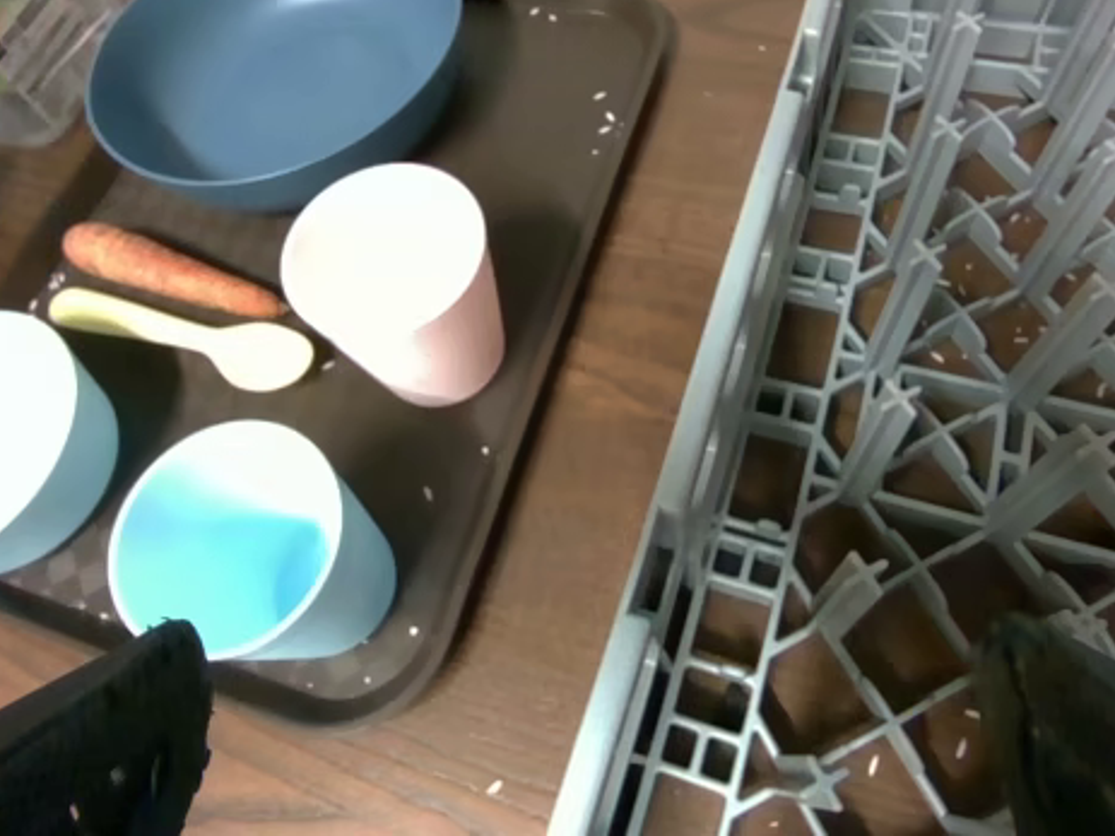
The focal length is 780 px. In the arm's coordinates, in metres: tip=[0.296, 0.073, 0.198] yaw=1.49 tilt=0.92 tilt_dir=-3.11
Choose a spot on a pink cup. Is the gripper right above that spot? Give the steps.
Pink cup: pixel (384, 261)
Spot straight below the gripper: (661, 761)
Error right in the image ≈ -0.103 m
Error up in the image ≈ 0.185 m
Image right, in the arm's axes = (cos(yaw), sin(yaw)) = (cos(1.49), sin(1.49)) = (0.081, 0.997)
Image up, in the arm's axes = (-sin(yaw), cos(yaw)) = (-0.997, 0.081)
Move = error right × image right + error up × image up = -0.103 × (0.081, 0.997) + 0.185 × (-0.997, 0.081) = (-0.193, -0.088) m
Goal = tip + move = (0.296, 0.073) + (-0.193, -0.088) = (0.103, -0.015) m
Length of the move = √((-0.193)² + (-0.088)²) = 0.212 m
Lined up (within 0.02 m)? 0.212 ≥ 0.02, so no
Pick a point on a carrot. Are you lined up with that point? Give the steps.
Carrot: pixel (111, 254)
Spot straight below the gripper: (661, 761)
Error right in the image ≈ -0.257 m
Error up in the image ≈ 0.225 m
Image right, in the arm's axes = (cos(yaw), sin(yaw)) = (cos(1.49), sin(1.49)) = (0.081, 0.997)
Image up, in the arm's axes = (-sin(yaw), cos(yaw)) = (-0.997, 0.081)
Move = error right × image right + error up × image up = -0.257 × (0.081, 0.997) + 0.225 × (-0.997, 0.081) = (-0.245, -0.238) m
Goal = tip + move = (0.296, 0.073) + (-0.245, -0.238) = (0.051, -0.165) m
Length of the move = √((-0.245)² + (-0.238)²) = 0.342 m
Lined up (within 0.02 m)? 0.342 ≥ 0.02, so no
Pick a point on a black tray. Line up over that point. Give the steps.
Black tray: pixel (567, 37)
Spot straight below the gripper: (661, 761)
Error right in the image ≈ -0.036 m
Error up in the image ≈ 0.369 m
Image right, in the arm's axes = (cos(yaw), sin(yaw)) = (cos(1.49), sin(1.49)) = (0.081, 0.997)
Image up, in the arm's axes = (-sin(yaw), cos(yaw)) = (-0.997, 0.081)
Move = error right × image right + error up × image up = -0.036 × (0.081, 0.997) + 0.369 × (-0.997, 0.081) = (-0.371, -0.006) m
Goal = tip + move = (0.296, 0.073) + (-0.371, -0.006) = (-0.075, 0.067) m
Length of the move = √((-0.371)² + (-0.006)²) = 0.371 m
Already lined up (within 0.02 m)? 0.371 ≥ 0.02, so no
